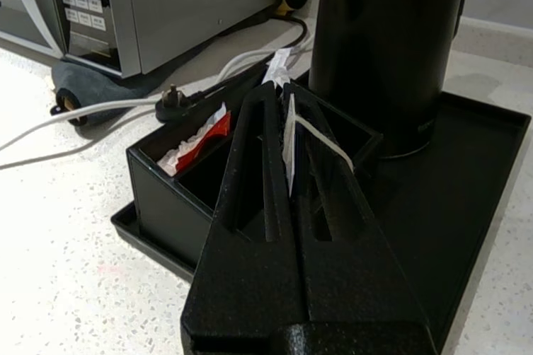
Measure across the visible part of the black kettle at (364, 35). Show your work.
Real size ≈ 11.6 cm
Endpoints: (316, 29), (450, 47)
Apparent size = √((450 - 316)² + (47 - 29)²) = 135 px
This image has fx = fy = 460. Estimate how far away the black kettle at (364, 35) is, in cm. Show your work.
Distance from the camera = focal length × real size / apparent size = 460 × 11.6 / 135 = 39.5 cm
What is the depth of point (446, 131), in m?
0.465
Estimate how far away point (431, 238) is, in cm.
35.1
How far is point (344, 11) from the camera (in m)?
0.378
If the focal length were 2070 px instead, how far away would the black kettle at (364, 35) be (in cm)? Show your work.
Distance from the camera = focal length × real size / apparent size = 2070 × 11.6 / 135 = 177.9 cm
